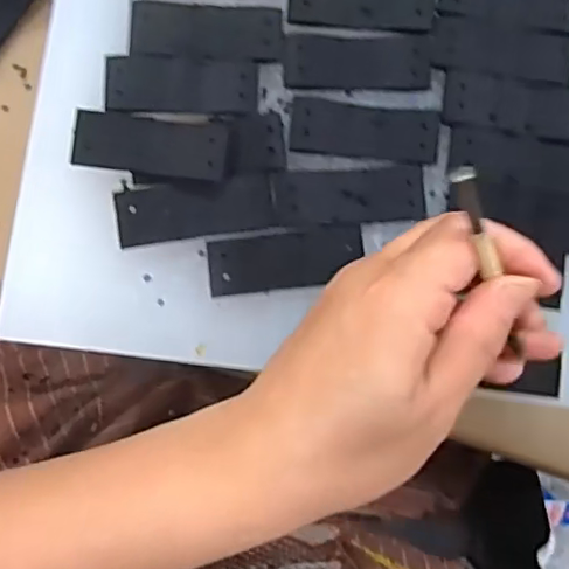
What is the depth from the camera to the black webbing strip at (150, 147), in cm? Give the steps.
Opposite edges: (73, 140), (227, 156)
True size across the line of sight ≈ 6.7 cm
Size in pixels = √((227 − 73)² + (156 − 140)²) = 155 px
Focal length ≈ 660 px
Depth = focal length × true size / size in pixels = 660 × 6.7 / 155 = 28.5 cm
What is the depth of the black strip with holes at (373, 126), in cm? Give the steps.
Opposite edges: (290, 123), (438, 139)
True size across the line of sight ≈ 6.6 cm
Size in pixels = √((438 − 290)² + (139 − 123)²) = 149 px
Depth = focal length × true size / size in pixels = 660 × 6.6 / 149 = 29.2 cm
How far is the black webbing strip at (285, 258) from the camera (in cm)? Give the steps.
Opposite edges: (209, 271), (364, 252)
True size across the line of sight ≈ 6.8 cm
Size in pixels = √((364 − 209)² + (271 − 252)²) = 156 px
Depth = focal length × true size / size in pixels = 660 × 6.8 / 156 = 28.8 cm
